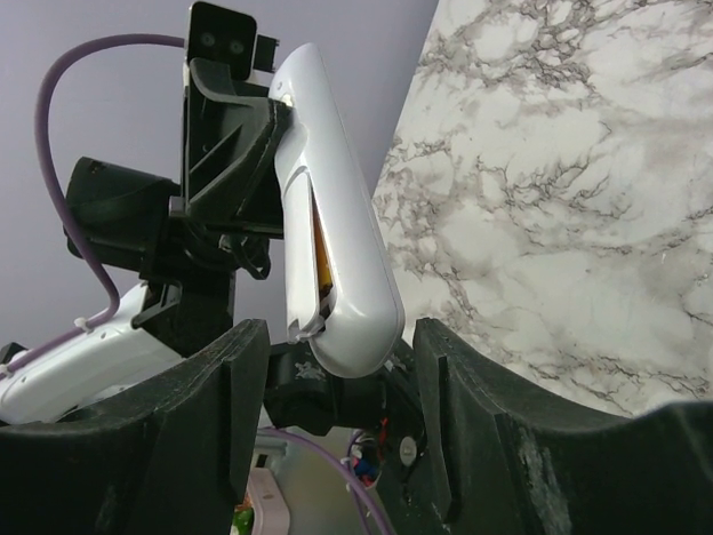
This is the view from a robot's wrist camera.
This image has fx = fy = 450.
Could you estimate how far the spot at x=113, y=374 is from the camera? Reply in plain English.
Maybe 386 millimetres.
Camera-wise, the spot at x=489, y=318 or the spot at x=503, y=508, which is closer? Reply in plain English.
The spot at x=503, y=508, I think.
Kindly provide the distance between the spot at x=503, y=508 and the spot at x=67, y=85. Reply in plain English.
Roughly 713 millimetres in a straight line.
Tell me how much more distant the spot at x=67, y=85 is than the spot at x=109, y=351. Reply in plain English.
About 221 millimetres further away.
The spot at x=577, y=303 is how far from the camera? Reply in plain English.
I'd estimate 318 millimetres.
